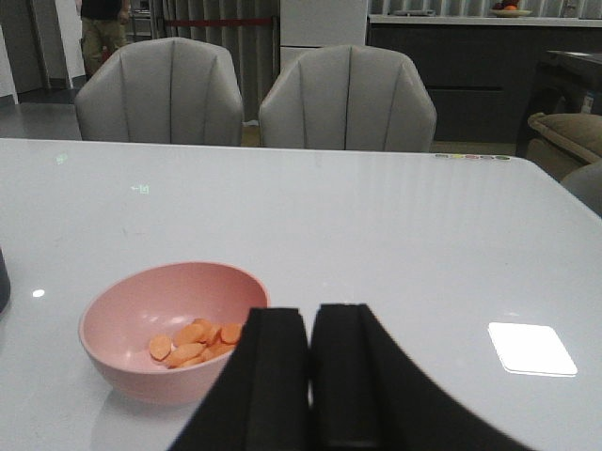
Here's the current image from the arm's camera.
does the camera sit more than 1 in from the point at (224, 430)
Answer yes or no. Yes.
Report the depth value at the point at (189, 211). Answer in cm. 63.6 cm.
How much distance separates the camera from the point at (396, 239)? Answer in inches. 22.4 in.
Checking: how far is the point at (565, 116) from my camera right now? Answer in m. 1.485 m.
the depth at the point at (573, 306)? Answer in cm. 44.7 cm.
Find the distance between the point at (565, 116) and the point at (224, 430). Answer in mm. 1692 mm.
